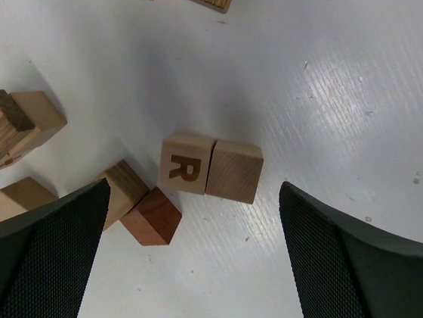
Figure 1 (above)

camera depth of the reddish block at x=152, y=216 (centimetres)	18.4
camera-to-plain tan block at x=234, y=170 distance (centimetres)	17.5
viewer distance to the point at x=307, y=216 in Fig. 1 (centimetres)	11.0
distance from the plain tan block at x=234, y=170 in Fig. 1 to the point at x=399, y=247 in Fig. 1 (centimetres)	10.8
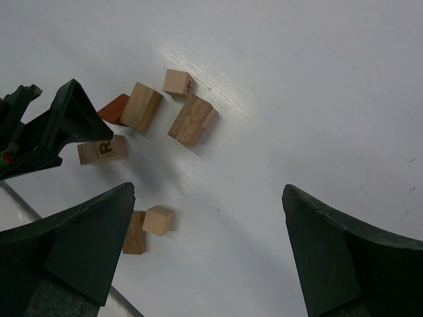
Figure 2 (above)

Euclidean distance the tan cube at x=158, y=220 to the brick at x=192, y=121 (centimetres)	13.8
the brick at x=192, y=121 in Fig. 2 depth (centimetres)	32.0
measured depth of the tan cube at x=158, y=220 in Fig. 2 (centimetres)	34.4
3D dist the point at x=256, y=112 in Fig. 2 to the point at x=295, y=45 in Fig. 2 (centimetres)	10.1
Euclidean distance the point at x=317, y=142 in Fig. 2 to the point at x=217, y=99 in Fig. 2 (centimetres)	14.5
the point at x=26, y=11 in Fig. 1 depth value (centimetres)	19.3
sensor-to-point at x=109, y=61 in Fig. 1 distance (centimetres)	19.6
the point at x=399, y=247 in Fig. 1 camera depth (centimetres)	7.3
